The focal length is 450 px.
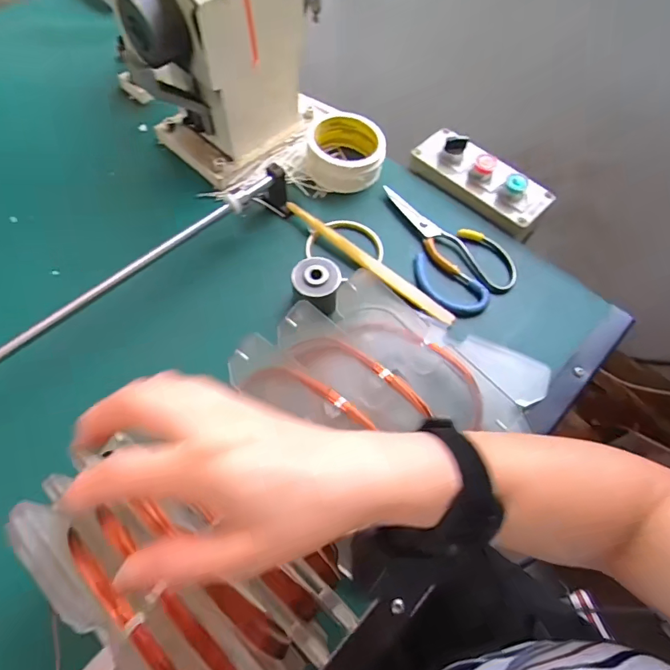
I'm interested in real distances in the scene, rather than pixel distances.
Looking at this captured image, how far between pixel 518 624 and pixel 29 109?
1.036 m

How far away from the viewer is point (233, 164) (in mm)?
547

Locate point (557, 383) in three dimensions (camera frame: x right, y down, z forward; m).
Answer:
(0.221, 0.048, 0.444)

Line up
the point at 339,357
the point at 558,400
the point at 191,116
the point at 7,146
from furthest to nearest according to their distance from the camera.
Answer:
1. the point at 7,146
2. the point at 191,116
3. the point at 558,400
4. the point at 339,357

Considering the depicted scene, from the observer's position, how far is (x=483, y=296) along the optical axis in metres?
0.487

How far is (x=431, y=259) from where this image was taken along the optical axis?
0.514 meters

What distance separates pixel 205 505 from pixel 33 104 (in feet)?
2.899

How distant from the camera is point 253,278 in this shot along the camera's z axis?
51.0 cm

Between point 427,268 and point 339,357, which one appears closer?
point 339,357

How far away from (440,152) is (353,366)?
34.2cm

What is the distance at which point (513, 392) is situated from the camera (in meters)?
0.435

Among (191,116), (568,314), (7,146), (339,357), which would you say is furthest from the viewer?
(7,146)

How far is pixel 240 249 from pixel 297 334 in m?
0.161

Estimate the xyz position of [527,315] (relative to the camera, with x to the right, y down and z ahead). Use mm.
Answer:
(205, -21, 475)

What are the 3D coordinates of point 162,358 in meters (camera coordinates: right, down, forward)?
(-0.185, 0.025, 0.482)

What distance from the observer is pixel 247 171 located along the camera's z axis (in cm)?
55.5

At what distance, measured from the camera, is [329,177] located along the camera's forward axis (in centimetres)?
54.4

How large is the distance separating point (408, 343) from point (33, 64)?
808 millimetres

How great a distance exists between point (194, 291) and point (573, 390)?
15.93 inches

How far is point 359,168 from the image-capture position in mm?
533

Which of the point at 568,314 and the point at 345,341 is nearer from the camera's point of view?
the point at 345,341

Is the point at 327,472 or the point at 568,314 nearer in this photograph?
the point at 327,472

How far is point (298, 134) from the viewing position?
1.908 ft
